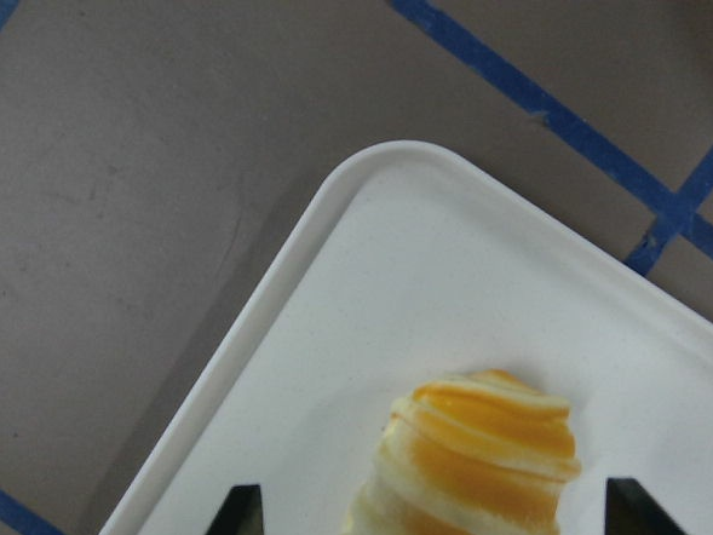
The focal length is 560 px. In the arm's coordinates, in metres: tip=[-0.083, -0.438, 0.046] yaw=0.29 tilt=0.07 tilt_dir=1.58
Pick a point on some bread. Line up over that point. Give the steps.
Bread: at (456, 501)
Spot straight below the gripper: (428, 484)
Gap right in the picture ≈ 0.008 m
Gap up in the picture ≈ -0.004 m
Picture right, in the arm's axes = (cos(yaw), sin(yaw)) = (cos(0.29), sin(0.29)) = (0.958, 0.286)
Picture up, in the arm's axes = (-sin(yaw), cos(yaw)) = (-0.286, 0.958)
Move = gap right × picture right + gap up × picture up = 0.008 × (0.958, 0.286) + (-0.004) × (-0.286, 0.958) = (0.009, -0.002) m
Goal = tip + move = (-0.083, -0.438) + (0.009, -0.002) = (-0.074, -0.440) m
Distance to move = √(0.009² + (-0.002)²) = 0.009 m
Lined up before moving (within 0.02 m)? 0.009 < 0.02, so yes
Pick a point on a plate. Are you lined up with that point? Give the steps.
Plate: at (417, 271)
Spot straight below the gripper: (428, 484)
Gap right in the picture ≈ 0.000 m
Gap up in the picture ≈ 0.065 m
Picture right, in the arm's axes = (cos(yaw), sin(yaw)) = (cos(0.29), sin(0.29)) = (0.958, 0.286)
Picture up, in the arm's axes = (-sin(yaw), cos(yaw)) = (-0.286, 0.958)
Move = gap right × picture right + gap up × picture up = 0.000 × (0.958, 0.286) + 0.065 × (-0.286, 0.958) = (-0.019, 0.062) m
Goal = tip + move = (-0.083, -0.438) + (-0.019, 0.062) = (-0.102, -0.376) m
Distance to move = √((-0.019)² + 0.062²) = 0.065 m
Lined up (within 0.02 m)? 0.065 ≥ 0.02, so no
